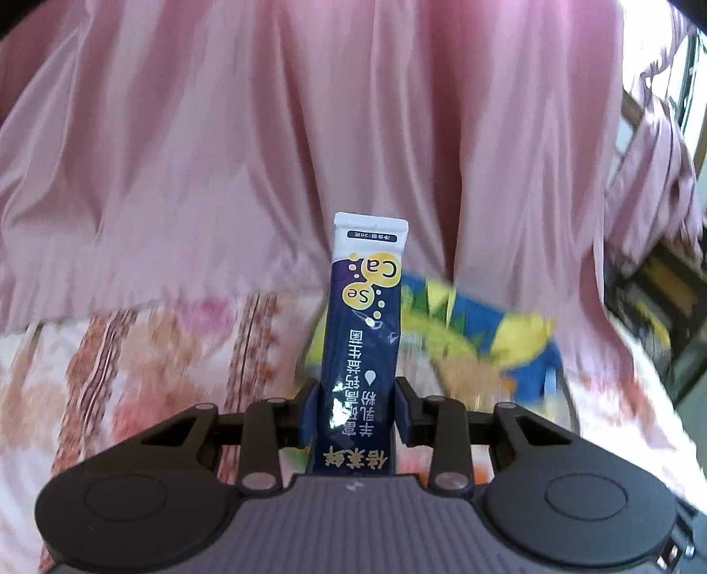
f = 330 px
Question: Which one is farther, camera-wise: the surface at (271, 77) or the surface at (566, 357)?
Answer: surface at (566, 357)

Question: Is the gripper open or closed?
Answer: Closed on a packet

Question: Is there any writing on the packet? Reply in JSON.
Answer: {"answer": "yes"}

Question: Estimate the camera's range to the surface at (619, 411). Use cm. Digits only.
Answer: 40.4

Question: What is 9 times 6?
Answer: 9 times 6 is 54.

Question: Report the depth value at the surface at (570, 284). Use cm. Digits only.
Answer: 54.1

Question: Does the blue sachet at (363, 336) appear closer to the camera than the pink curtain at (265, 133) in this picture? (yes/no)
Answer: yes

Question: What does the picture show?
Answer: A black gripper holds a narrow packet with Chinese writing upright in front of pink fabric and a floral-patterned cloth.

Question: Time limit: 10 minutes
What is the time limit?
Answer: The time limit is 10 minutes.

